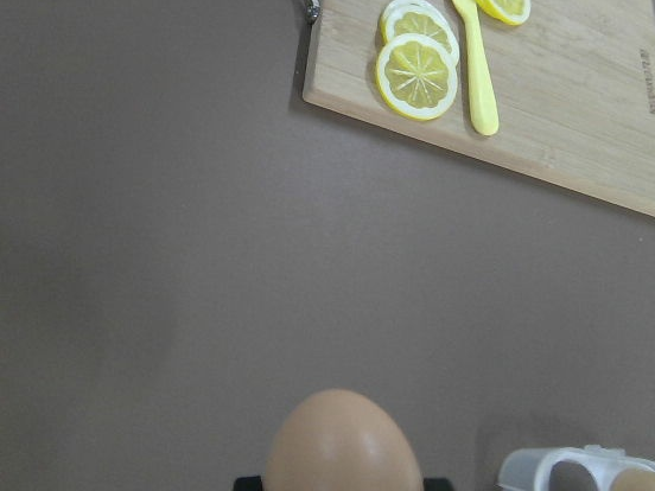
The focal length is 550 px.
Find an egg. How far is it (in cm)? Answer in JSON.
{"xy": [336, 444], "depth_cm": 15.4}
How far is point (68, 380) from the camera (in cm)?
25.1
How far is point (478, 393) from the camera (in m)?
0.331
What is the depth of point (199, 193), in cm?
30.6
